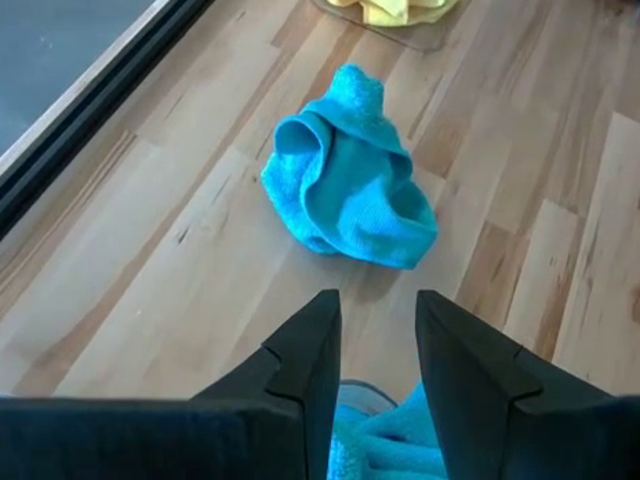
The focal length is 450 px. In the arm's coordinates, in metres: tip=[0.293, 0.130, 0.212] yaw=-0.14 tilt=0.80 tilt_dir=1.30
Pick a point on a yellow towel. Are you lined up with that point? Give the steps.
Yellow towel: at (399, 4)
Where the gripper would land if it went straight down: (316, 399)
Error right in the picture ≈ 0.066 m
Error up in the picture ≈ 0.342 m
Picture right, in the arm's axes = (cos(yaw), sin(yaw)) = (cos(-0.14), sin(-0.14)) = (0.990, -0.140)
Picture up, in the arm's axes = (-sin(yaw), cos(yaw)) = (0.140, 0.990)
Move = error right * picture right + error up * picture up = 0.066 * (0.990, -0.140) + 0.342 * (0.140, 0.990) = (0.113, 0.329) m
Target = tip + move = (0.293, 0.130) + (0.113, 0.329) = (0.406, 0.459) m
Length of the move = sqrt(0.113^2 + 0.329^2) = 0.348 m
Lined up (within 0.02 m)? 0.348 >= 0.02, so no
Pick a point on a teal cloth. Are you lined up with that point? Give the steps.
Teal cloth: at (349, 203)
Where the gripper would land if it went straight down: (316, 399)
Error right in the picture ≈ 0.017 m
Error up in the picture ≈ 0.125 m
Picture right, in the arm's axes = (cos(yaw), sin(yaw)) = (cos(-0.14), sin(-0.14)) = (0.990, -0.140)
Picture up, in the arm's axes = (-sin(yaw), cos(yaw)) = (0.140, 0.990)
Move = error right * picture right + error up * picture up = 0.017 * (0.990, -0.140) + 0.125 * (0.140, 0.990) = (0.034, 0.121) m
Target = tip + move = (0.293, 0.130) + (0.034, 0.121) = (0.327, 0.251) m
Length of the move = sqrt(0.034^2 + 0.121^2) = 0.126 m
Lined up (within 0.02 m)? 0.126 >= 0.02, so no
